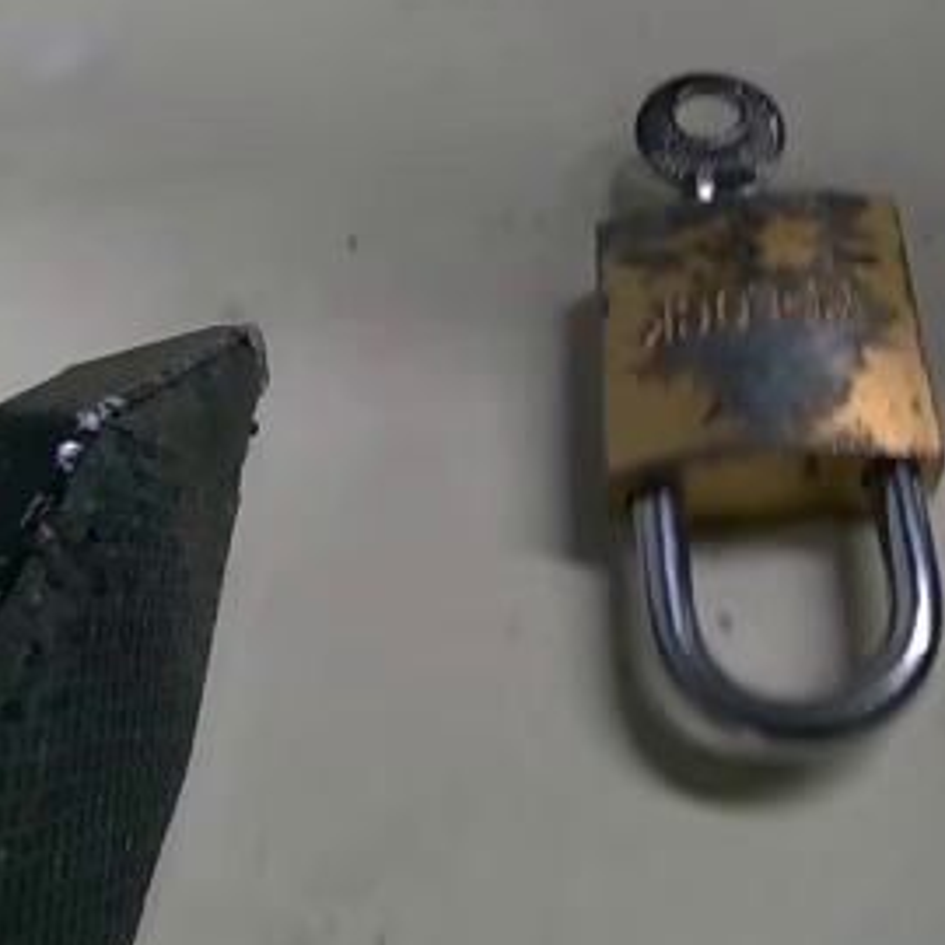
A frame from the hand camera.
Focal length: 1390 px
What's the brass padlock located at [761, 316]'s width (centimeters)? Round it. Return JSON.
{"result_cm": 2}

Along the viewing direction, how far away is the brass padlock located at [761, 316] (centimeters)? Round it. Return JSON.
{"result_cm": 9}

